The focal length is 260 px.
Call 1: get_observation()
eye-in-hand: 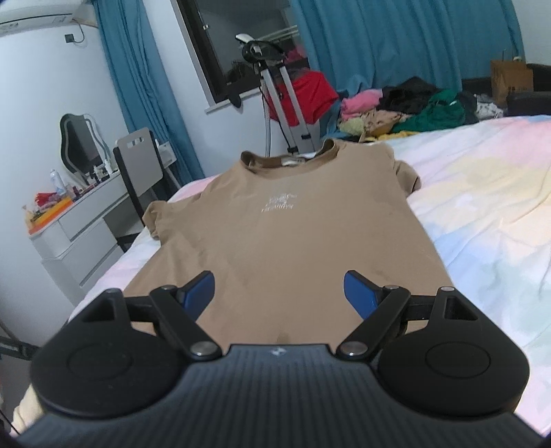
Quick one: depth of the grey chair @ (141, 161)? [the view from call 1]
~1.306 m
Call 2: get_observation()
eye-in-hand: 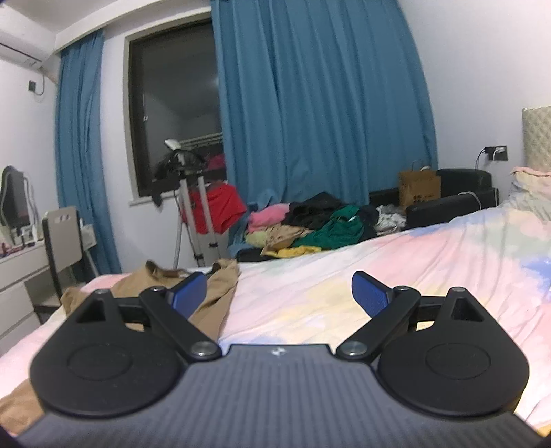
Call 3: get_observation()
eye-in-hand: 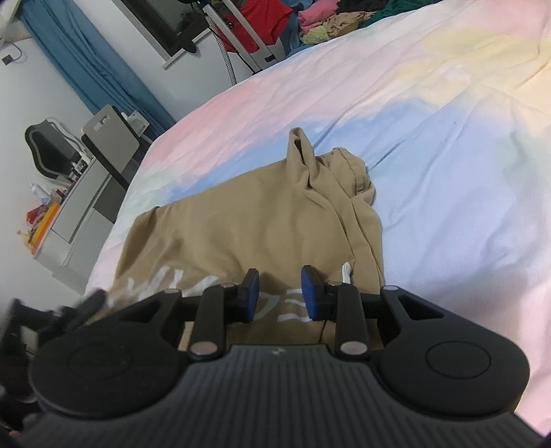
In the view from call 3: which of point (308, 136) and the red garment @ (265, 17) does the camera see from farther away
the red garment @ (265, 17)
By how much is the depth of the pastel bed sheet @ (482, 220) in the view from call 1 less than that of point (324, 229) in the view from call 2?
1.075 m
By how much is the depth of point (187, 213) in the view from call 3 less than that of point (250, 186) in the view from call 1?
0.306 m
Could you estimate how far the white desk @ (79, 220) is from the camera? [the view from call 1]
~0.967 m
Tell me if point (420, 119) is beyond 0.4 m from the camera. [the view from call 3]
no
